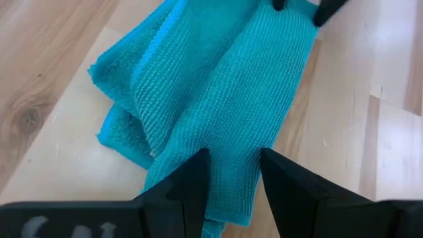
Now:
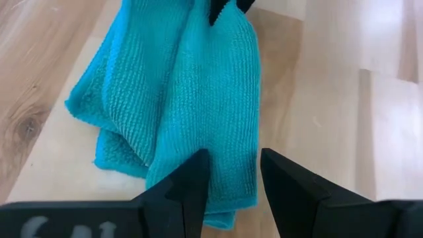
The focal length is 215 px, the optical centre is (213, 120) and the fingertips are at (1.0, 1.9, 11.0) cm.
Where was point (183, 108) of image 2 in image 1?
[209, 110]
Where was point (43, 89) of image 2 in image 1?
[49, 80]
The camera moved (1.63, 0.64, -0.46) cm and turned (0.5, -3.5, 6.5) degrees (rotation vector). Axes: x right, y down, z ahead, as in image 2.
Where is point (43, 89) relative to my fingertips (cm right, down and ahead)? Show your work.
Same point in image 1: (49, 80)
Lens distortion: small
Corrected for the turn = (49, 80) rotated by (-0.5, 3.5, -6.5) degrees = (66, 101)
Shift in x = 66 - 43 = 23 px
Pixels from centre = 66 - 213 = -147 px
Depth = (focal length × move right - pixels from centre × move ahead) / shift = (215 × 1.63 - (-147) × (-0.46)) / 23 = (350.45 - 67.62) / 23 = 282.83 / 23 = 12.3 cm
Right of the camera = (x - centre x) × depth / focal length = (43 - 213) × 12.3 / 215 = -9.7 cm
Down from the camera = (y - centre y) × depth / focal length = (89 - 120) × 12.3 / 215 = -1.8 cm
Offset = (right, down, depth) - fingertips = (-9.7, -1.8, 12.3) - (1.0, 1.9, 11.0) = (-10.7, -3.7, 1.3) cm
If I closed now, would that point be between the fingertips? no
